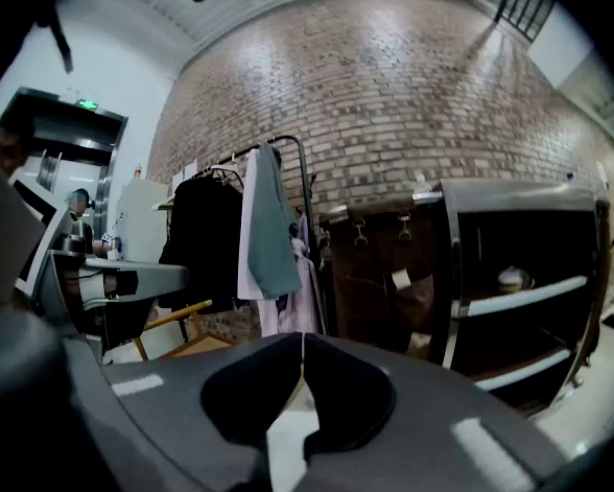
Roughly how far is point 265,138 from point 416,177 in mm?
951

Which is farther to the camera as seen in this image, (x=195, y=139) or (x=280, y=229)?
(x=195, y=139)

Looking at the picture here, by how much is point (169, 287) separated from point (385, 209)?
389 mm

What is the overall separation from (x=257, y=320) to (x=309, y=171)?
1044mm

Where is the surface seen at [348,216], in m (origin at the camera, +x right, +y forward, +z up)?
(0.098, 0.367, 0.070)

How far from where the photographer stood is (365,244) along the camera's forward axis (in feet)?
1.214

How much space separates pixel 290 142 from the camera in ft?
2.929

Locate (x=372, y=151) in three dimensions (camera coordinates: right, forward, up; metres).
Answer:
(0.347, 0.745, 0.504)

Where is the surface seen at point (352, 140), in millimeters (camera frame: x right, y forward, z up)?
(252, 776, 589)

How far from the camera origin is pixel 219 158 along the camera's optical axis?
1080mm

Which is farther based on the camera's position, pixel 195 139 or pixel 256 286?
pixel 195 139

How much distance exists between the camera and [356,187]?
2.548 feet

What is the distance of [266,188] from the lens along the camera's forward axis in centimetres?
42.9

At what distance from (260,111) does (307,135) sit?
0.503 m

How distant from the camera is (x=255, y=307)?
1.036 m

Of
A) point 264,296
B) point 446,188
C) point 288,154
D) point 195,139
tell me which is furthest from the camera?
point 195,139

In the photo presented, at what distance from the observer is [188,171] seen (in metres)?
1.214

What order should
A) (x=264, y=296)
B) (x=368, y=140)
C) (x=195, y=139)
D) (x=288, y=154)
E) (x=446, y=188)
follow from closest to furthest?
(x=446, y=188) < (x=264, y=296) < (x=368, y=140) < (x=288, y=154) < (x=195, y=139)

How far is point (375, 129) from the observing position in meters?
0.734

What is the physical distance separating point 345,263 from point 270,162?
0.381 metres

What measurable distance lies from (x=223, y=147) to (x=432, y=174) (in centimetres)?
142.8

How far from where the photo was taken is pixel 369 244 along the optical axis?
369 millimetres

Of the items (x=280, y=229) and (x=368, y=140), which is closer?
(x=280, y=229)
